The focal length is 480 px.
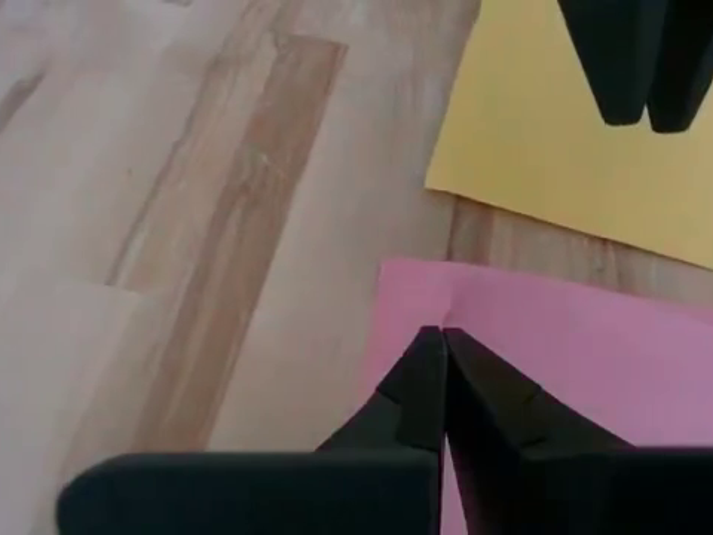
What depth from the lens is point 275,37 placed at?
0.855 feet

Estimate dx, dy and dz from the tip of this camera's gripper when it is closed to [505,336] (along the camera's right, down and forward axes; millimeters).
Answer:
(39, 9, 80)

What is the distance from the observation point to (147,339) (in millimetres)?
188

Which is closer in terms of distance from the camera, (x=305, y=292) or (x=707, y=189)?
(x=305, y=292)

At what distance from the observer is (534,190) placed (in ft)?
0.717

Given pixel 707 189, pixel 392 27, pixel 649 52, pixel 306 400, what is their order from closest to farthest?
pixel 649 52
pixel 306 400
pixel 707 189
pixel 392 27

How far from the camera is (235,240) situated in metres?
0.206

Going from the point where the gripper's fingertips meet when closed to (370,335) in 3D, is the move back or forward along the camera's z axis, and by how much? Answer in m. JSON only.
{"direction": "forward", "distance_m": 0.081}

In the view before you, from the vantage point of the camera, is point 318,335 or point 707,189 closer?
point 318,335

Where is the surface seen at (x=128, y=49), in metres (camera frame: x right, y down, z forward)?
(-0.115, -0.110, 0.255)

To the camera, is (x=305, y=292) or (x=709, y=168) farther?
(x=709, y=168)

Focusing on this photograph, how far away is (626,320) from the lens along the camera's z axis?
0.626ft

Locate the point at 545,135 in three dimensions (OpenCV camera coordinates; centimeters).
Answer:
(9.5, -6.6, 23.4)

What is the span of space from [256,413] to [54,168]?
0.142 m

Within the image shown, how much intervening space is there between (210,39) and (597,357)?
0.797ft

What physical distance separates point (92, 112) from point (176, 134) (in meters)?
0.041

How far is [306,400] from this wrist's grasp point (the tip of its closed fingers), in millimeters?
85

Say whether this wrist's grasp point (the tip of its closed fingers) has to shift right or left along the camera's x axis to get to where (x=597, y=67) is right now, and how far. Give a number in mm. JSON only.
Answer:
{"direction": "right", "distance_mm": 54}

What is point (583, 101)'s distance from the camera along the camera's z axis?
244 mm

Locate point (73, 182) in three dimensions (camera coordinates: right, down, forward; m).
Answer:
(-0.121, -0.037, 0.219)

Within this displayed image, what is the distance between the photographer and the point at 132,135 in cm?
23.0

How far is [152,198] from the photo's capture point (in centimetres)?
21.5

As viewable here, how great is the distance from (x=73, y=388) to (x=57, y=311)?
0.032 m

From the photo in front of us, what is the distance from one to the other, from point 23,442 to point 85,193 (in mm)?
100

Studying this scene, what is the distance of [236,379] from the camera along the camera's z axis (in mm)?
181

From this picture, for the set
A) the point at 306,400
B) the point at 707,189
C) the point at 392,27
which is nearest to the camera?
the point at 306,400

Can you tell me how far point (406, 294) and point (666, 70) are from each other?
0.122 meters
